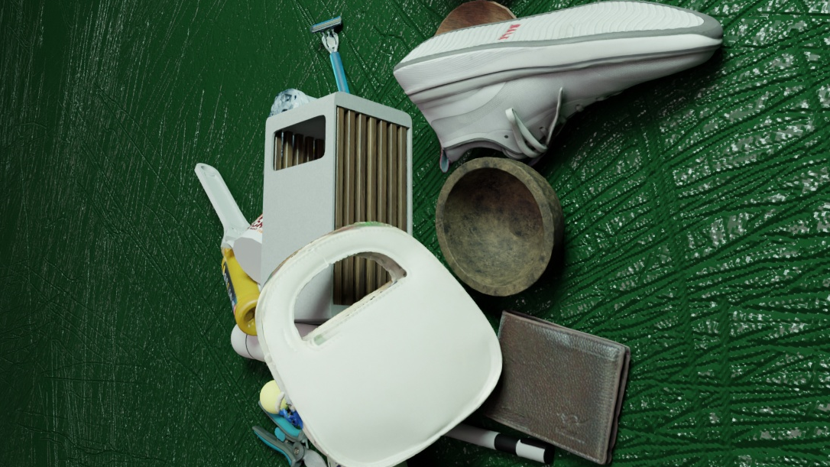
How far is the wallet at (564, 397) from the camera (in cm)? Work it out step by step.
Endpoints: (497, 332), (628, 372)
True span ≈ 11.5 cm
Span in pixels = √((628 − 497)² + (372 − 332)²) = 137 px
Focal length ≈ 700 px
Depth = focal length × true span / span in pixels = 700 × 11.5 / 137 = 58.8 cm
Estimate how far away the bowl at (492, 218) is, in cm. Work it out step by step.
Endpoints: (499, 157), (499, 296)
True span ≈ 12.4 cm
Span in pixels = 296 − 157 = 139 px
Depth = focal length × true span / span in pixels = 700 × 12.4 / 139 = 62.4 cm
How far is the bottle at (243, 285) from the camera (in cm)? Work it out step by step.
Endpoints: (231, 248), (254, 335)
True span ≈ 11.6 cm
Span in pixels = √((254 − 231)² + (335 − 248)²) = 90 px
Depth = focal length × true span / span in pixels = 700 × 11.6 / 90 = 90.2 cm
